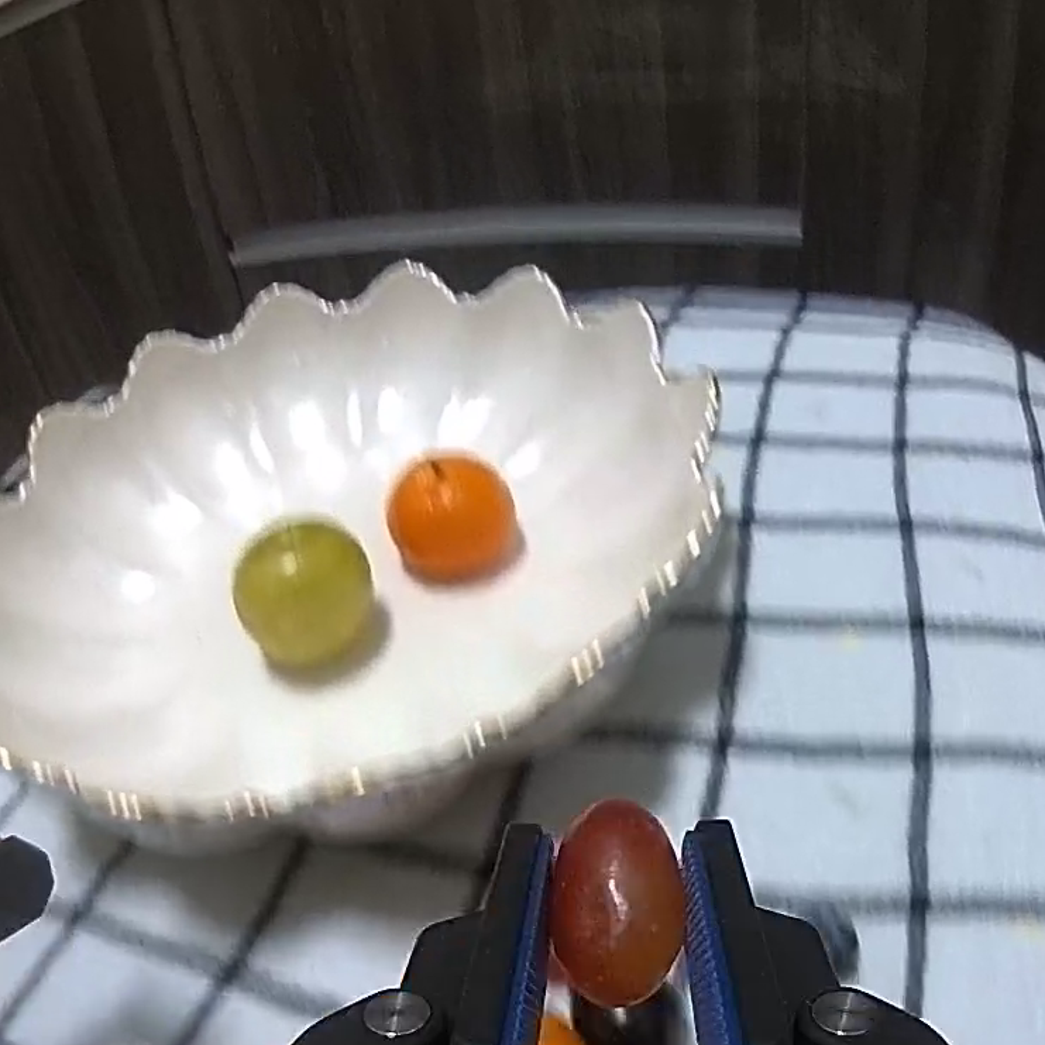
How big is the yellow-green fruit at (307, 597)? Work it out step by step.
True size ≈ 4.8 cm
Endpoints: (272, 526), (338, 658)
Apparent size = √((338 − 272)² + (658 − 526)²) = 148 px
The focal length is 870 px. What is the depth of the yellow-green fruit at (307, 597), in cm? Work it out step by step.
Depth = focal length × true size ÷ apparent size = 870 × 4.8 ÷ 148 = 28.2 cm
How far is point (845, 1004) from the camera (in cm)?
7.8
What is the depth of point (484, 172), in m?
0.711
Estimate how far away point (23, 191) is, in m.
0.743
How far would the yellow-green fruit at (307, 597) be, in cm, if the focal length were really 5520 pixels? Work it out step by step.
Depth = focal length × true size ÷ apparent size = 5520 × 4.8 ÷ 148 = 179.0 cm
